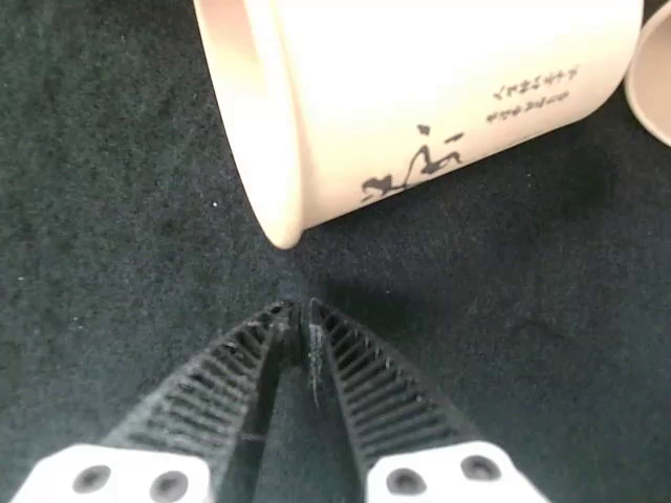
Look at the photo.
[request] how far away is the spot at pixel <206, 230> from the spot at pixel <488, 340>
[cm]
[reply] The direct distance between the spot at pixel <488, 340> and the spot at pixel <206, 230> works out to 10.2 centimetres.
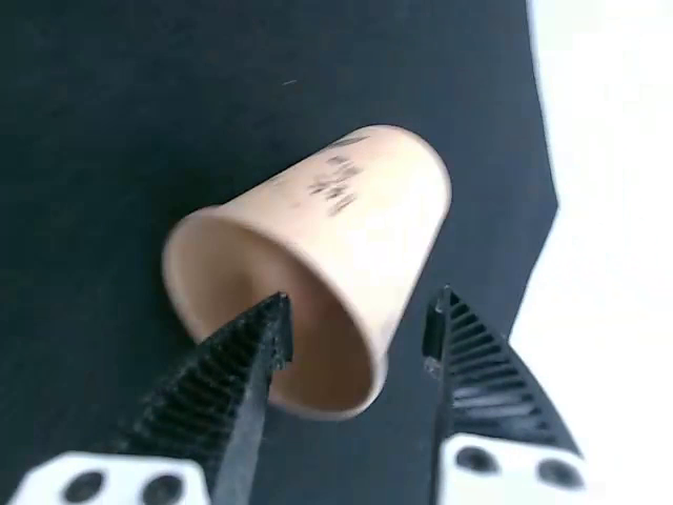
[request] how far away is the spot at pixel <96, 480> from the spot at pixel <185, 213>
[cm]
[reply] The direct distance between the spot at pixel <185, 213> and the spot at pixel <96, 480> works out to 10.1 centimetres.
